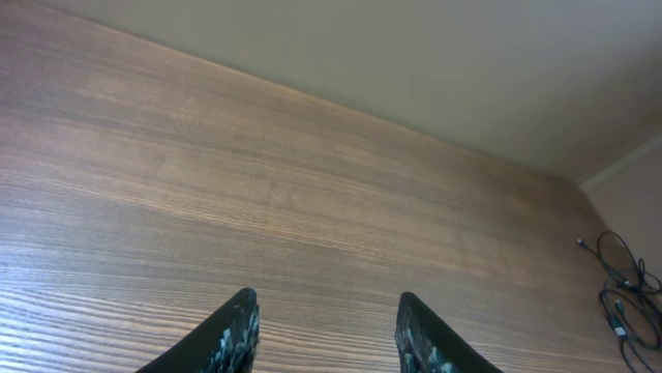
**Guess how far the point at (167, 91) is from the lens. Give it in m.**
The point at (167, 91) sits about 0.576 m away.

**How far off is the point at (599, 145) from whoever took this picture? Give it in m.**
Roughly 0.910 m.

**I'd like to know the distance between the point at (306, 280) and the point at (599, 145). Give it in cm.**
92.3 cm or so.

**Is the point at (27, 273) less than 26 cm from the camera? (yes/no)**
No

